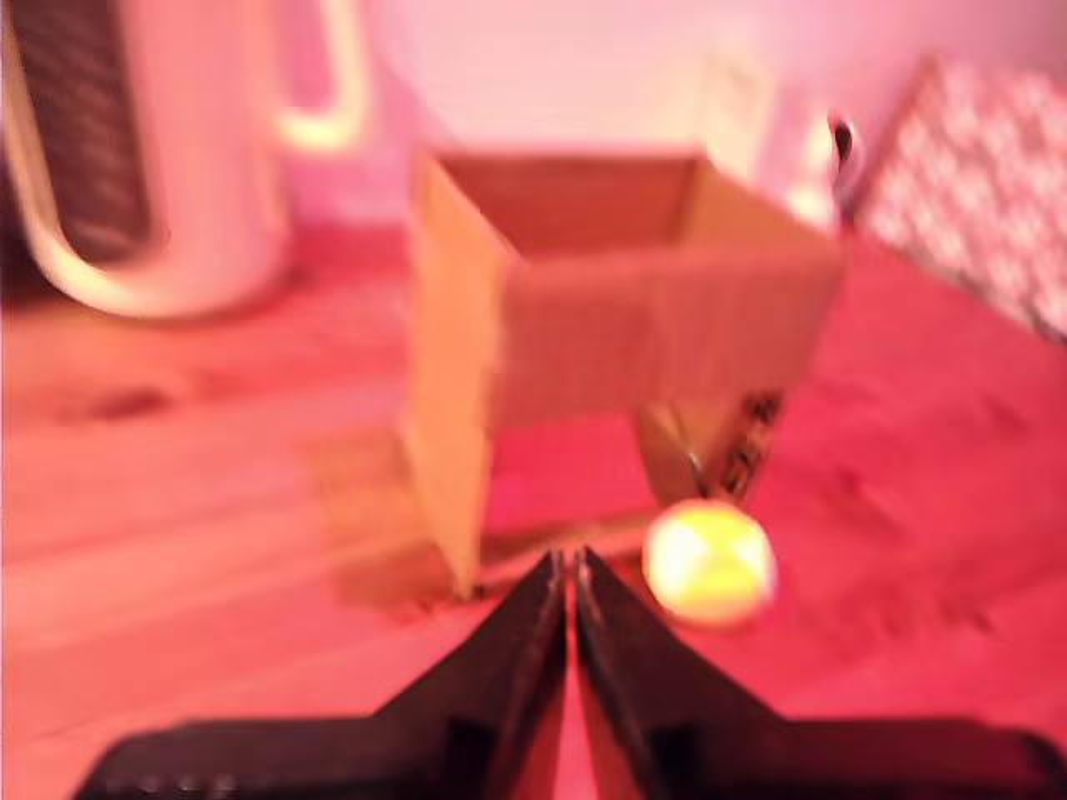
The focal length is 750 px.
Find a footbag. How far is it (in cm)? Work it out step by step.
Position in the image: (712, 565)
Edge pixels: (642, 564), (776, 564)
Span in the image = 776 - 642 = 134 px
True span ≈ 6.2 cm
Depth = focal length × true span / span in the image = 750 × 6.2 / 134 = 34.7 cm
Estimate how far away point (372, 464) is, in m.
0.419
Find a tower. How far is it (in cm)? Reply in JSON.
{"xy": [617, 334], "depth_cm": 28.1}
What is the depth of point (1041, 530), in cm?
45.5
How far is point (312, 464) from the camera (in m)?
0.412
